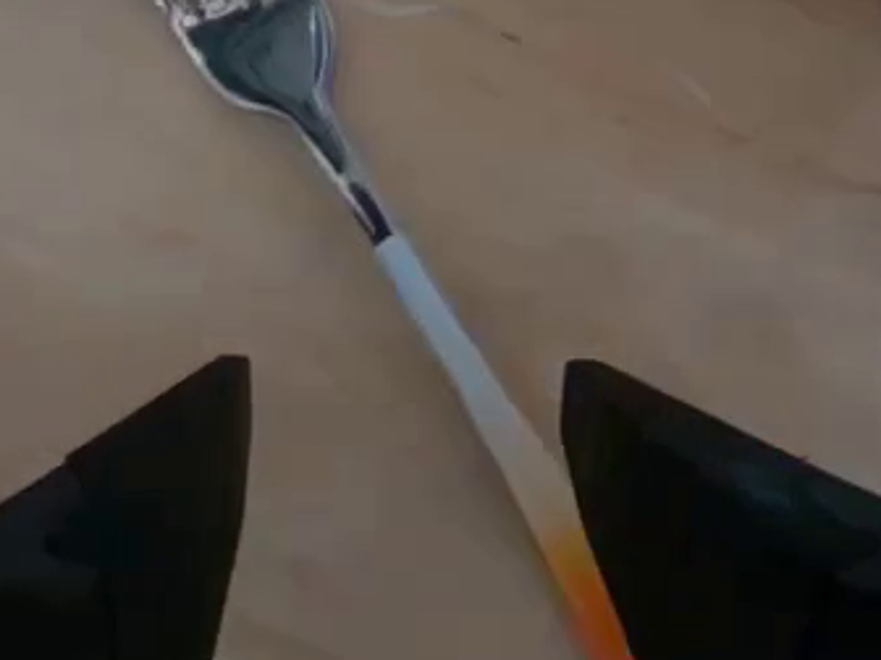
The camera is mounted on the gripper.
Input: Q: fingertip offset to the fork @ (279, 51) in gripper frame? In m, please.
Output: Head 0.019 meters left, 0.040 meters up and 0.035 meters forward.
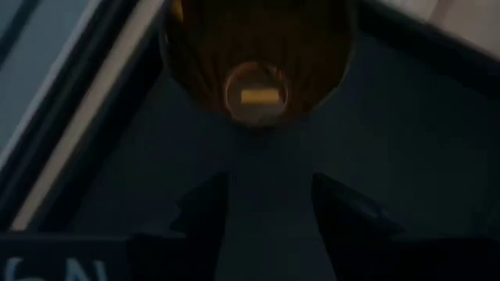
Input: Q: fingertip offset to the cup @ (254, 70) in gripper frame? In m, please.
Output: Head 0.009 meters left, 0.041 meters up and 0.107 meters forward.
